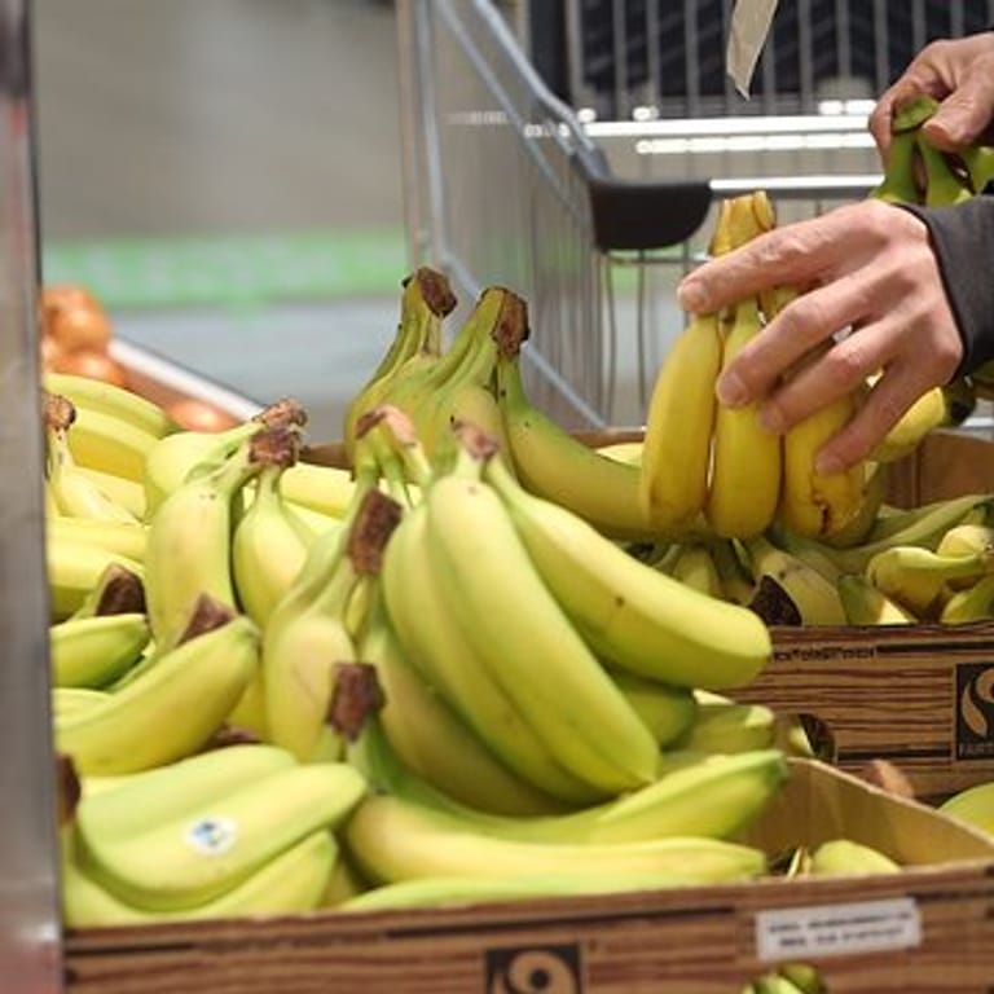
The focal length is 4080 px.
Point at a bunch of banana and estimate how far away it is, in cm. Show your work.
Pixel: (203, 838)
Edges: (62, 862), (352, 809)
Span in the image = √((352 - 62)² + (862 - 809)²) = 295 px
Actual span ≈ 12.1 cm
Distance from the camera = focal length · actual span / span in the image = 4080 · 12.1 / 295 = 167.3 cm
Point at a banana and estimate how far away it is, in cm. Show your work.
Pixel: (473, 853)
Edges: (346, 839), (762, 867)
Span in the image = √((762 - 346)² + (867 - 839)²) = 417 px
Actual span ≈ 17.7 cm
Distance from the camera = focal length · actual span / span in the image = 4080 · 17.7 / 417 = 173.2 cm
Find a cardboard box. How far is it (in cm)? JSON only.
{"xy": [632, 931], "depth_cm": 164.3}
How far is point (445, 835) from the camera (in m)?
1.73
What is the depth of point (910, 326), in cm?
203.0
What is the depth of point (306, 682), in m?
1.77
